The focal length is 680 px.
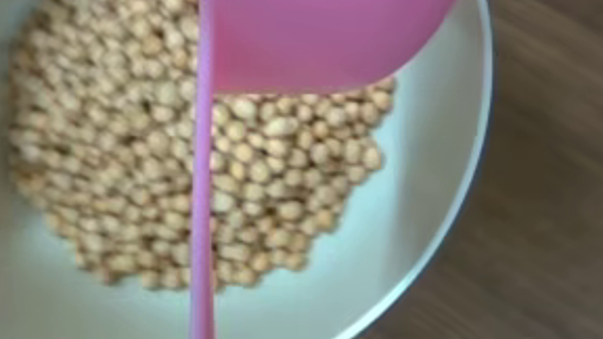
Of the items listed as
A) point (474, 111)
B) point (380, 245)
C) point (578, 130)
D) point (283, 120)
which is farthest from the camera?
point (578, 130)

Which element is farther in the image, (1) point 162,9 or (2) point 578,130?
(2) point 578,130

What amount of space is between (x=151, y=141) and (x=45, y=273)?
54mm

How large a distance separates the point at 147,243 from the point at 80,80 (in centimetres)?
5.9

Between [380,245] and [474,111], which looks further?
[380,245]

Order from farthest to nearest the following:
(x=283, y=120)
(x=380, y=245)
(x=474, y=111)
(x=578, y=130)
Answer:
(x=578, y=130)
(x=283, y=120)
(x=380, y=245)
(x=474, y=111)

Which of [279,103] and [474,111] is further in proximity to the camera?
[279,103]

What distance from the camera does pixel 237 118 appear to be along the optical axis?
215mm

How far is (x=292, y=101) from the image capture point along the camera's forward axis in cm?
22.2

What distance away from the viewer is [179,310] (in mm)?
212

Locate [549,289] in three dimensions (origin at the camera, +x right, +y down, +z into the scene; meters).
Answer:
(0.089, 0.044, 0.262)

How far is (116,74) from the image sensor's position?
213 mm

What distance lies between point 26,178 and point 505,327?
181 mm

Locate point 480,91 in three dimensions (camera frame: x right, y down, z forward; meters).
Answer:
(0.041, -0.018, 0.166)

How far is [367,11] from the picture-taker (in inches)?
4.35

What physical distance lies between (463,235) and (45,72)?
16.3 centimetres

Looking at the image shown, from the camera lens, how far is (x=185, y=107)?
215 mm

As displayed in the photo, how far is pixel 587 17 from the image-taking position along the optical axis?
26.9 cm

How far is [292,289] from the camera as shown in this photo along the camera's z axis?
0.210 metres

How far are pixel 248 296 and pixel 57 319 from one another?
5.9cm

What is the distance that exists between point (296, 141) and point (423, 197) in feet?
0.174

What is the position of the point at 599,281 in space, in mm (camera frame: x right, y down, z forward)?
(106, 41, 262)

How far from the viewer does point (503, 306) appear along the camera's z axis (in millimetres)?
262
